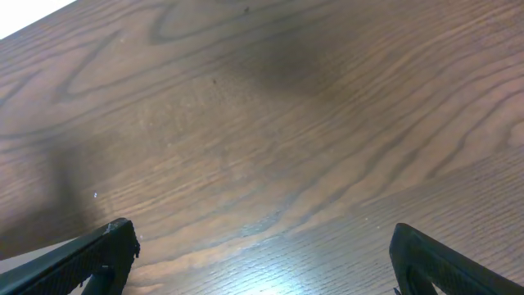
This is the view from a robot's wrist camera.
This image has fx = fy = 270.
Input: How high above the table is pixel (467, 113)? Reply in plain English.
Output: Its height is 0 mm.
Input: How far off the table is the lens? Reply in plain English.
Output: The camera is at 272 mm.
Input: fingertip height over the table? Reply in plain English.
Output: The tips are 175 mm up.
